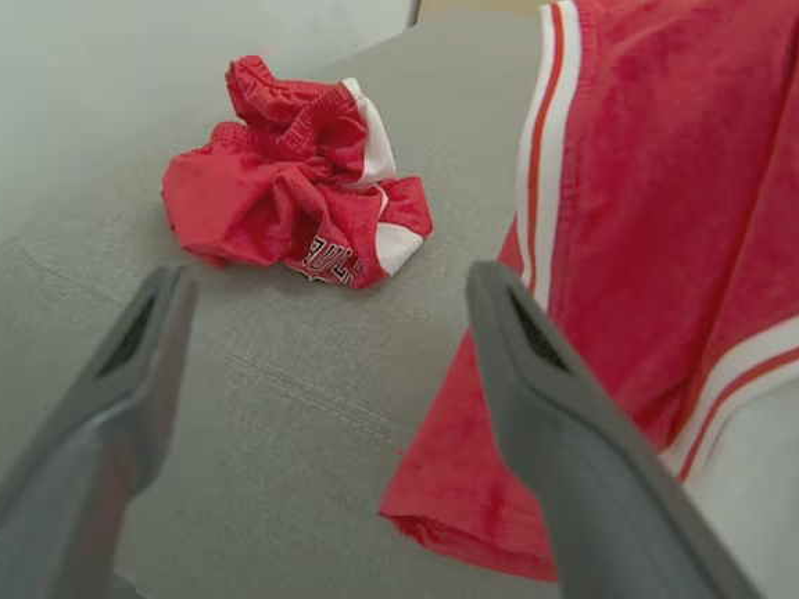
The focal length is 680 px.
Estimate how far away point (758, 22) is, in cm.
19.2
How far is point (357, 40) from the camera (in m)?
1.391
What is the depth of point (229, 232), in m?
0.395
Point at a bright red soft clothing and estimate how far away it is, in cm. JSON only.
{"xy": [286, 194], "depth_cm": 39.8}
